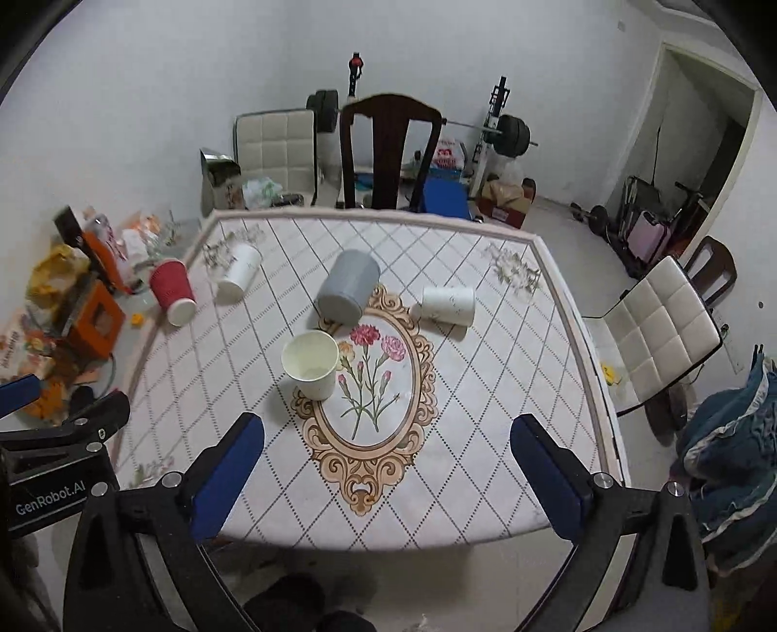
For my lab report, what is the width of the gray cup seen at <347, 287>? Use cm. 7.5
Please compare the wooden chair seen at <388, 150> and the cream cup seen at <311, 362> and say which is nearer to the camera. cream cup
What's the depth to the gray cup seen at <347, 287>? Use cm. 44.7
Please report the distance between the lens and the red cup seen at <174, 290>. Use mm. 428
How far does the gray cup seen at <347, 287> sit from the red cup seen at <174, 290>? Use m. 0.316
